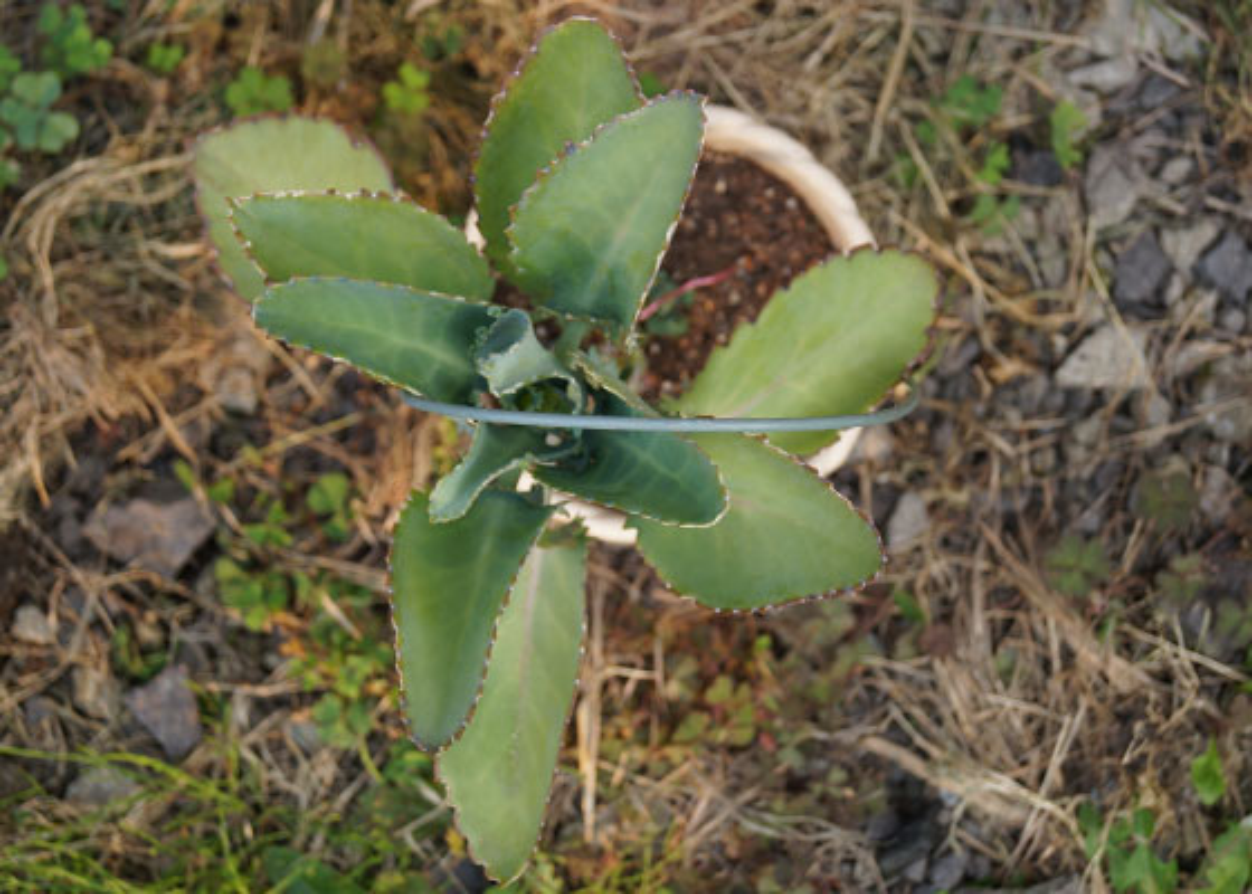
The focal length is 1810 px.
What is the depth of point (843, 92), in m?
0.905
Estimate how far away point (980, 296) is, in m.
0.896
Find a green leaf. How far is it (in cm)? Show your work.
Location: (522, 714)
Edge pixels: (490, 875), (562, 548)
Span in the image = √((562 - 490)² + (875 - 548)²) = 335 px
Physical span ≈ 11.8 cm
Depth = focal length × physical span / span in the image = 1810 × 11.8 / 335 = 63.8 cm
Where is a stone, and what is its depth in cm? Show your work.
Location: (150, 533)
Edge pixels: (86, 533), (211, 533)
Span in the image = 211 - 86 = 125 px
Physical span ≈ 6.1 cm
Depth = focal length × physical span / span in the image = 1810 × 6.1 / 125 = 88.3 cm
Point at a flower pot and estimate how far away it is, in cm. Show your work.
Location: (814, 200)
Edge pixels: (631, 544), (801, 146)
Span in the image = √((801 - 631)² + (544 - 146)²) = 433 px
Physical span ≈ 18.5 cm
Depth = focal length × physical span / span in the image = 1810 × 18.5 / 433 = 77.3 cm
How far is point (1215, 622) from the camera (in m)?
0.873
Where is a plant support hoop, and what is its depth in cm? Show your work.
Location: (665, 423)
Edge pixels: (405, 401), (906, 414)
Span in the image = √((906 - 405)² + (414 - 401)²) = 501 px
Physical span ≈ 16.0 cm
Depth = focal length × physical span / span in the image = 1810 × 16.0 / 501 = 57.8 cm
